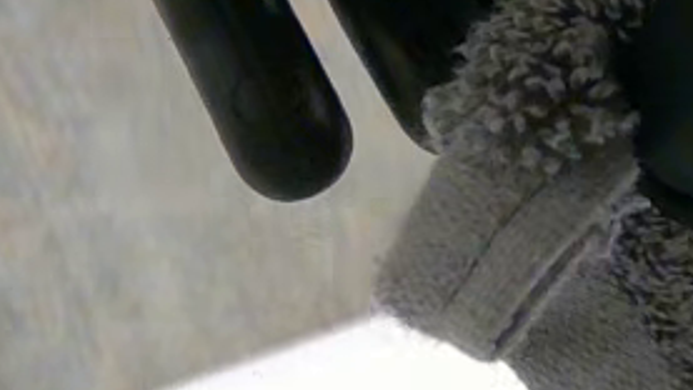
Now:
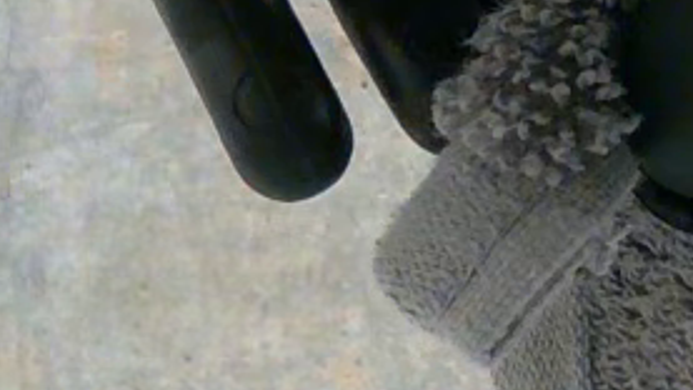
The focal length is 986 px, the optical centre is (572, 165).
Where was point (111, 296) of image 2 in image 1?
out of view
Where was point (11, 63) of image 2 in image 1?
out of view
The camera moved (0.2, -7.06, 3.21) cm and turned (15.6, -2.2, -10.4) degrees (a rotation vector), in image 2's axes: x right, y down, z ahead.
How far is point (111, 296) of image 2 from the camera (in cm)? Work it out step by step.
In image 1: out of view, so can't triangulate
Estimated depth ≈ 59.1 cm
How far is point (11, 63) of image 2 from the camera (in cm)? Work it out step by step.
In image 1: out of view, so can't triangulate
Estimated depth ≈ 58.7 cm
